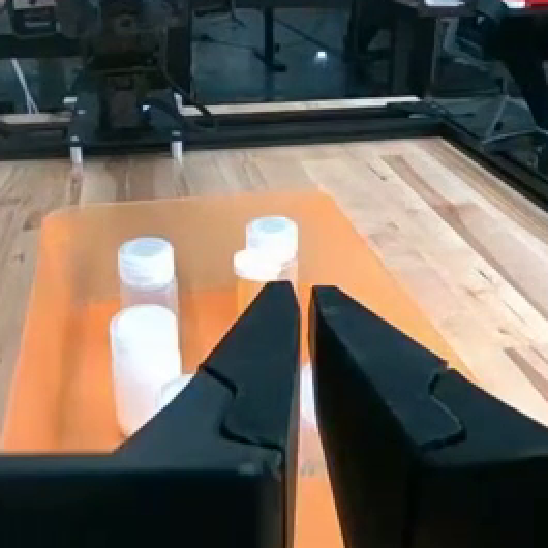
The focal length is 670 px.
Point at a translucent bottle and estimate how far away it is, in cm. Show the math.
Location: (145, 257)
Opposite edges: (120, 276), (174, 276)
Size in pixels = 174 - 120 = 54 px
Physical size ≈ 3.1 cm
Distance from the camera = focal length × physical size / size in pixels = 670 × 3.1 / 54 = 38.5 cm
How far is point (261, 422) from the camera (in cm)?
6.3
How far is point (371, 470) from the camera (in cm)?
7.1
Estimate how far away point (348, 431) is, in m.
0.080
